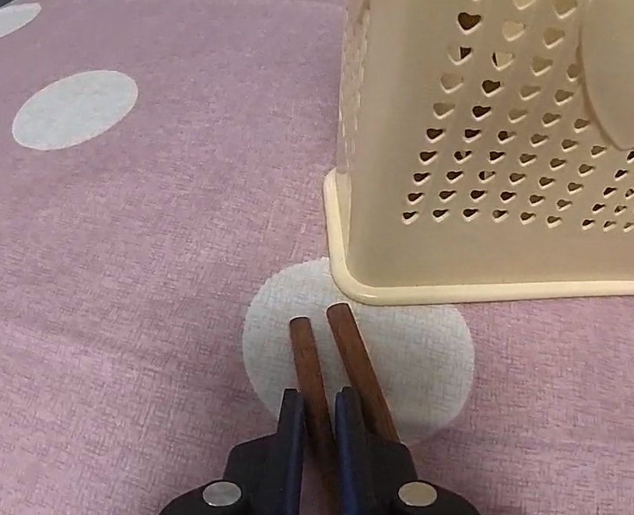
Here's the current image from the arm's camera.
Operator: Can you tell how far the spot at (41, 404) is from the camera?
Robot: 122 mm.
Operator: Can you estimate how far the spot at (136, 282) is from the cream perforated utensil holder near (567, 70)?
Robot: 138 mm.
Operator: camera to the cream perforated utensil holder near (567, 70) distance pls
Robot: 83 mm.
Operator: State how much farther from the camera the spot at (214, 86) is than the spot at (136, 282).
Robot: 71 mm.
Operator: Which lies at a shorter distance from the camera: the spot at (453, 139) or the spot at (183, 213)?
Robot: The spot at (453, 139).
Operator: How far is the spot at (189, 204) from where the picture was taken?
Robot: 173 mm.
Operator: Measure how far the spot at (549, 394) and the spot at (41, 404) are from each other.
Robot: 157 mm.
